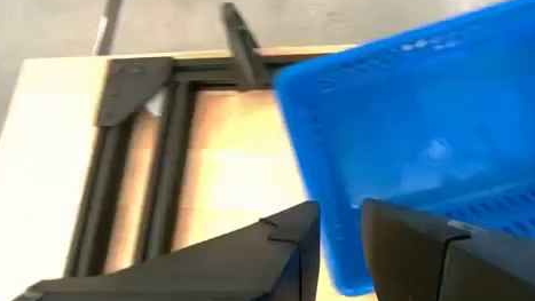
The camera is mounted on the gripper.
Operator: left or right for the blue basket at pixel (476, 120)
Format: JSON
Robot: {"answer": "right"}
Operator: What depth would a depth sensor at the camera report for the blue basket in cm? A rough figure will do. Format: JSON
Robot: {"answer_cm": 22}
